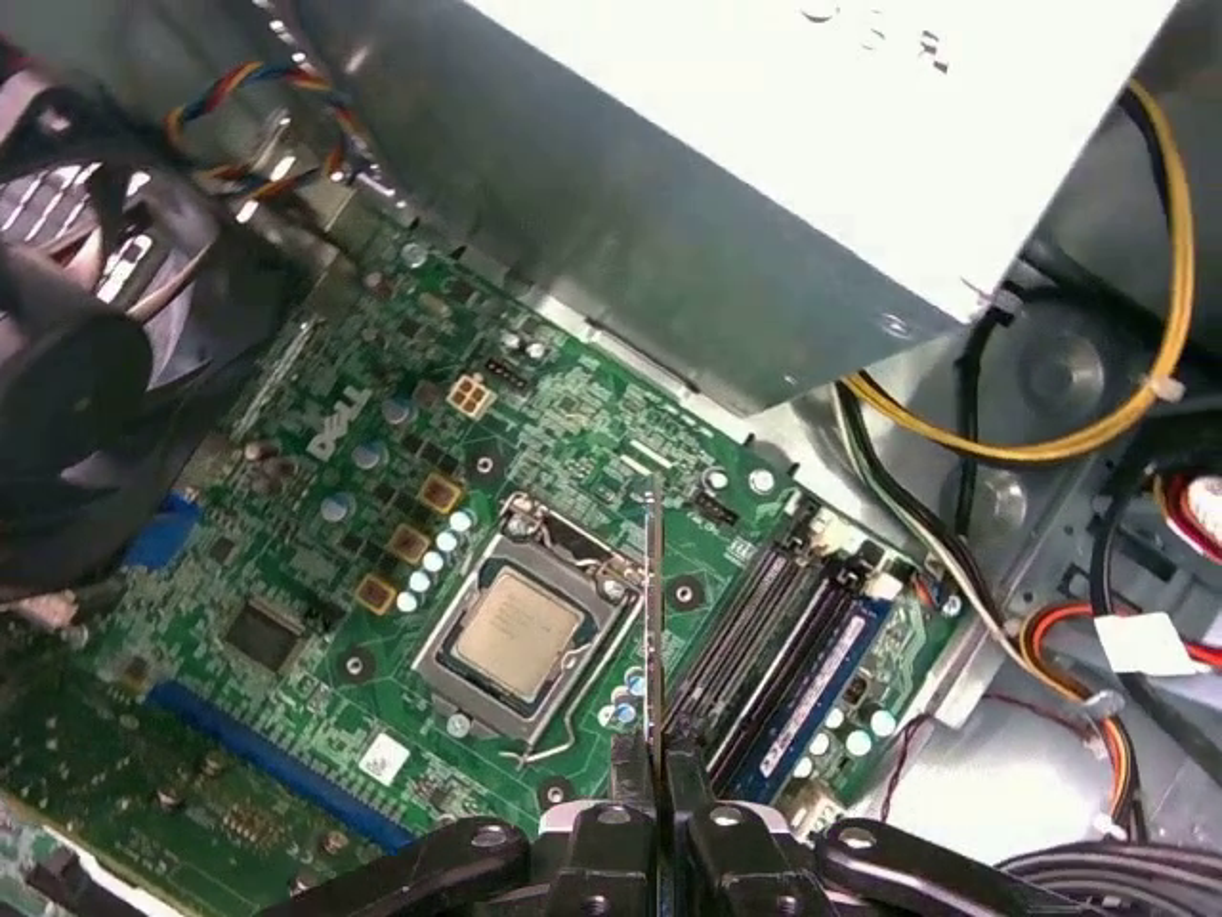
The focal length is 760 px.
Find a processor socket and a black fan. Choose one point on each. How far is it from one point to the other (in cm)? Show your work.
Processor socket: at (527, 621), depth: about 23.3 cm
Black fan: at (142, 304), depth: about 15.6 cm
Offset in the image plane: about 10.9 cm
Depth offset = 23.3 - 15.6 = 7.7 cm
Total distance = sqrt(offset in the image plane^2 + depth offset^2) = sqrt(10.9^2 + 7.7^2) = 13.3 cm
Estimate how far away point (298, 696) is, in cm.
23.7
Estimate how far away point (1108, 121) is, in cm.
18.4
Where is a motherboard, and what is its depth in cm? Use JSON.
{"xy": [384, 648], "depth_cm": 23.9}
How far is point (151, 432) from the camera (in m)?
0.18
